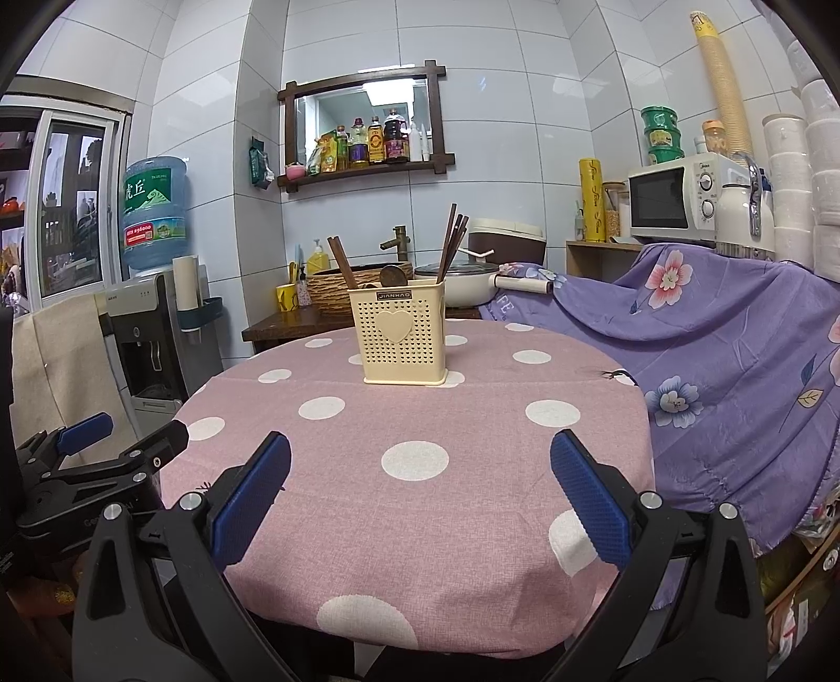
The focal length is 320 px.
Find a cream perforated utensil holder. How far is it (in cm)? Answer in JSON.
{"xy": [398, 320], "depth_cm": 47.3}
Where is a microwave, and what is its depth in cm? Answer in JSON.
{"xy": [675, 197], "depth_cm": 65.7}
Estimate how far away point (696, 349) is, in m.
0.484
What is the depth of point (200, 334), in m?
0.874
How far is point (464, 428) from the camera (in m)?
0.372
